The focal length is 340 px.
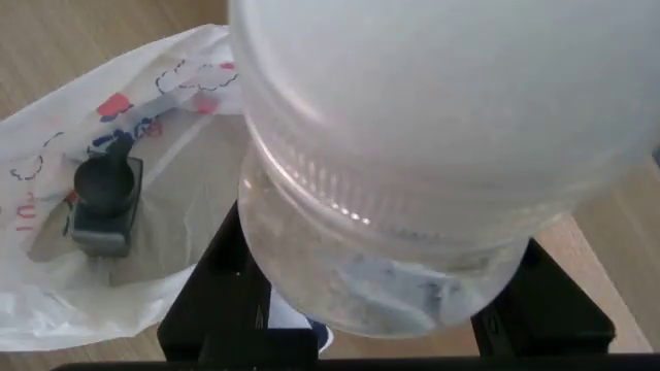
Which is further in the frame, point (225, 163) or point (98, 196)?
point (225, 163)

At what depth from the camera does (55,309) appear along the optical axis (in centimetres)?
21.5

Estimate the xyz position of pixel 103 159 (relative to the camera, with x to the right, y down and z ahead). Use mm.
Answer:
(-142, -14, 206)

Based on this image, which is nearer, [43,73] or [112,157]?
[112,157]

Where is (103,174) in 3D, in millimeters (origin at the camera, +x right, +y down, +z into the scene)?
(-140, -5, 204)

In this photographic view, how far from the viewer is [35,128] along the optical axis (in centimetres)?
24.2

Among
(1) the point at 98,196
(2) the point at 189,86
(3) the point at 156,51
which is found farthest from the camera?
(2) the point at 189,86

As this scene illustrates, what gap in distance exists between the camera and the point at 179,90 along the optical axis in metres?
0.34

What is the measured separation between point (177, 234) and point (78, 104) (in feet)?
0.45

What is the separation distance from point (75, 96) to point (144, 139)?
0.283ft

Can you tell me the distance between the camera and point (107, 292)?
249 mm

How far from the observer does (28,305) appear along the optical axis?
204 mm

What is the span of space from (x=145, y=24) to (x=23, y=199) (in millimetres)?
229

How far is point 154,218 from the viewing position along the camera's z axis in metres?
0.32

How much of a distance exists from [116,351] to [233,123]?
25.1cm

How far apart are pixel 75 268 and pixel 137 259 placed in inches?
2.14

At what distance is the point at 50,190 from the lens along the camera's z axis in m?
0.28

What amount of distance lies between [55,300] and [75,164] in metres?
0.13

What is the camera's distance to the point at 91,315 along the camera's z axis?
0.23m

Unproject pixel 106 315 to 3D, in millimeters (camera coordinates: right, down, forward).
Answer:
(-161, 96, 237)

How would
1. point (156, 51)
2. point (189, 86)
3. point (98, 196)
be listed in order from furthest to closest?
point (189, 86) → point (156, 51) → point (98, 196)

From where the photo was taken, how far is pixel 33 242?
24.2cm

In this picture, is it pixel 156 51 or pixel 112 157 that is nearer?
pixel 112 157
